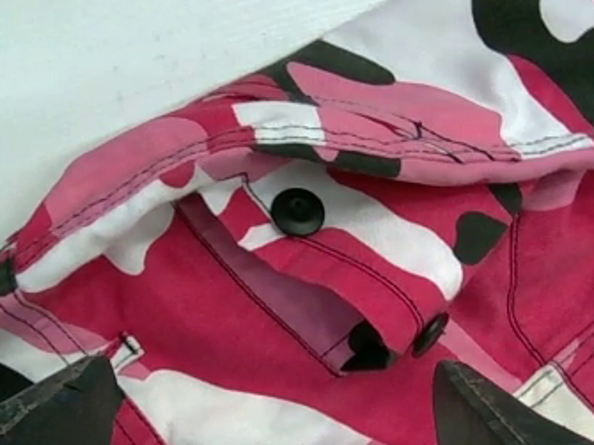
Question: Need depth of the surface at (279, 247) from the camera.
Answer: 21.8 centimeters or so.

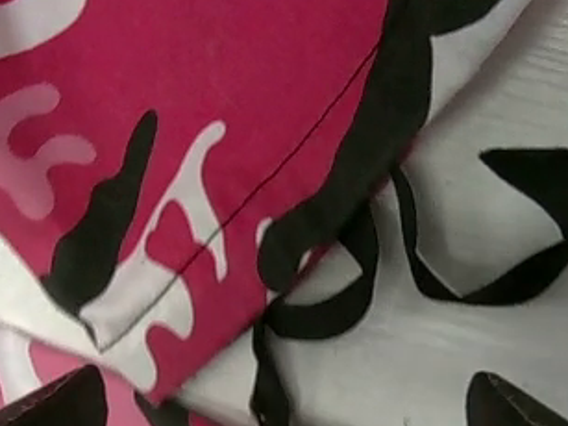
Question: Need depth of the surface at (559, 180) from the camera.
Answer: 16.8 centimeters or so.

